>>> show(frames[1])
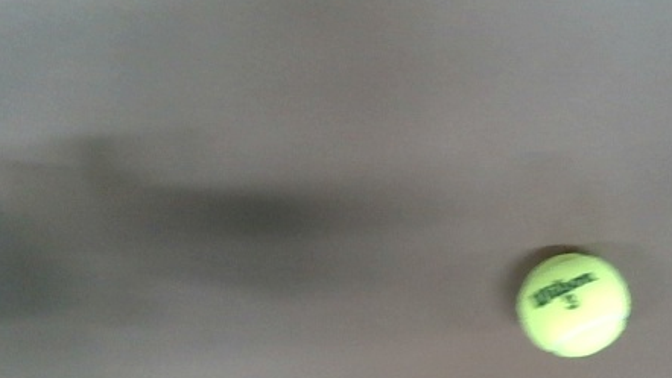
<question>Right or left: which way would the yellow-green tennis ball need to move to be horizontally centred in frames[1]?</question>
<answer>Left.</answer>
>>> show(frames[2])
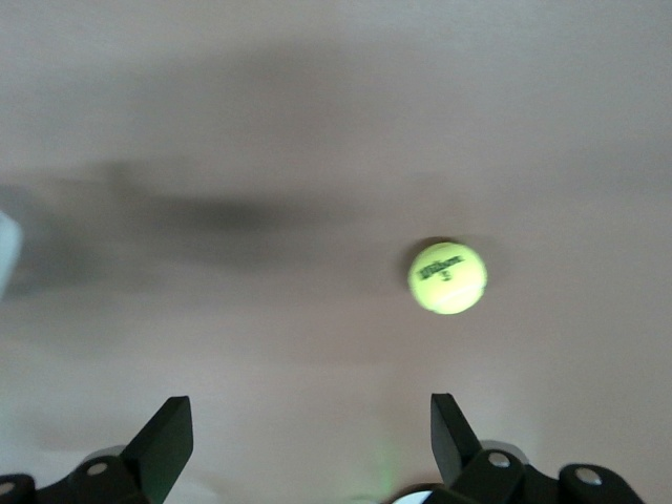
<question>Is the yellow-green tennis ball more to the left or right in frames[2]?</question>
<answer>Right.</answer>
